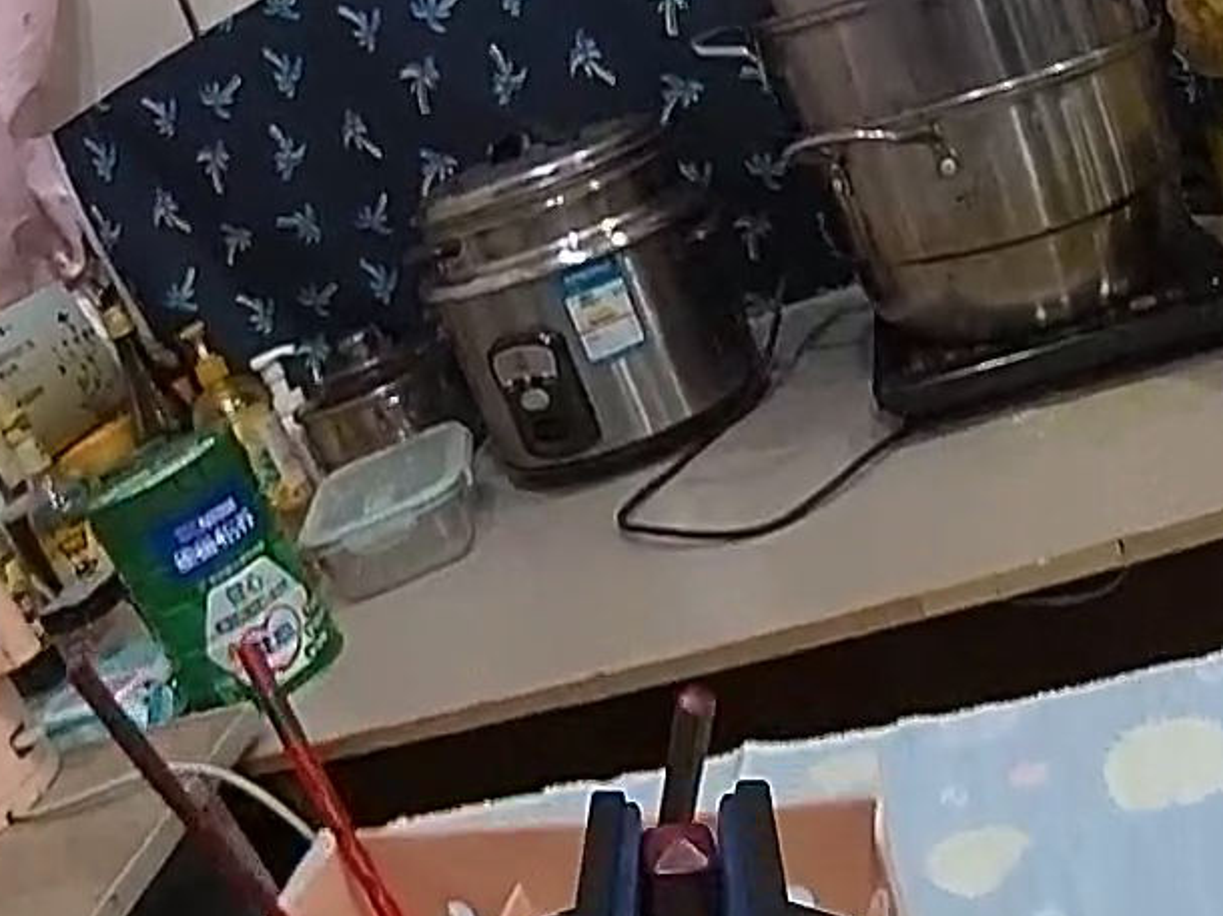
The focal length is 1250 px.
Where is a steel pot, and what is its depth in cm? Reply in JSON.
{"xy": [570, 265], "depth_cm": 93.3}
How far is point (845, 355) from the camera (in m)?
1.081
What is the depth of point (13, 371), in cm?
114.7
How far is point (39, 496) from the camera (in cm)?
104.0
